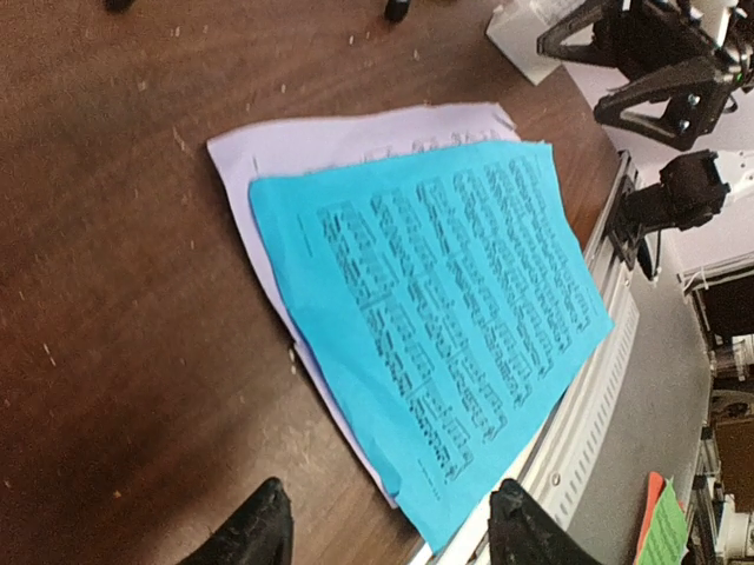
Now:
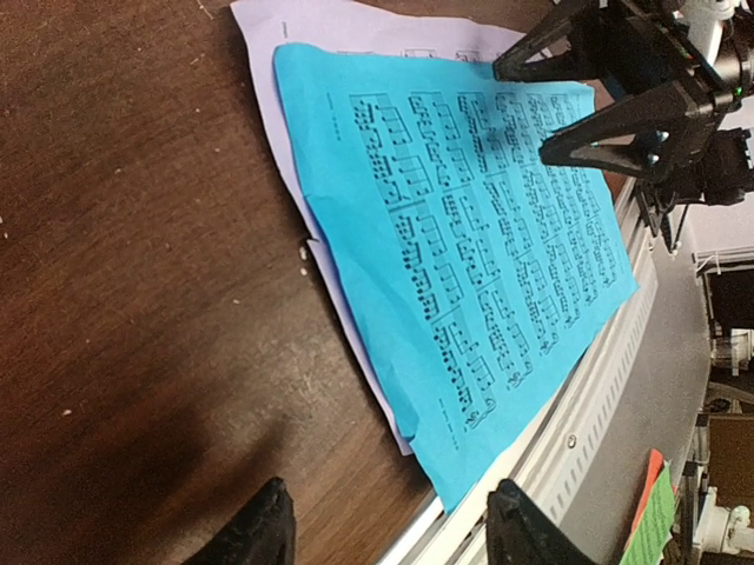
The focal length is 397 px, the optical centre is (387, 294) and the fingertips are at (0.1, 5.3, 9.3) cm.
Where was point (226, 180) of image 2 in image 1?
[222, 302]
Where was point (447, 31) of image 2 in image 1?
[403, 123]
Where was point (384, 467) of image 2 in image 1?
[377, 520]
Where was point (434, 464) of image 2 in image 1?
[418, 514]
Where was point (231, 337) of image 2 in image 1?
[241, 428]
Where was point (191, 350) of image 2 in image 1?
[211, 441]
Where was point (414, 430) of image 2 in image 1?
[398, 487]
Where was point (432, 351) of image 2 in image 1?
[409, 421]
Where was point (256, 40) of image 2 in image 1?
[232, 179]
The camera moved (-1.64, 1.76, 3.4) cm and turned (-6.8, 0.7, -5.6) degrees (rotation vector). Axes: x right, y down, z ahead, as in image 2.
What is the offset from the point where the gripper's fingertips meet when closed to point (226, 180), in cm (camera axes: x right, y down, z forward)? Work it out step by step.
In image 1: (222, 302)
Lens distortion: too large to triangulate
Estimated depth ~ 12.9 cm
Right of the camera ~ -5.7 cm
Down from the camera ~ -4.0 cm
From the fingertips = (right, down, depth) - fingertips = (-5.7, -4.0, 12.9) - (0.1, 5.3, 9.3) = (-5.8, -9.3, 3.6) cm
Between the fingers? no
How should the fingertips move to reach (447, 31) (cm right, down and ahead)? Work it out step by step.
In image 1: (403, 123)
Lens distortion: too large to triangulate
Estimated depth ~ 20.8 cm
Right of the camera ~ 3.7 cm
Down from the camera ~ -16.4 cm
From the fingertips = (right, down, depth) - fingertips = (3.7, -16.4, 20.8) - (0.1, 5.3, 9.3) = (3.6, -21.7, 11.5) cm
Between the fingers? no
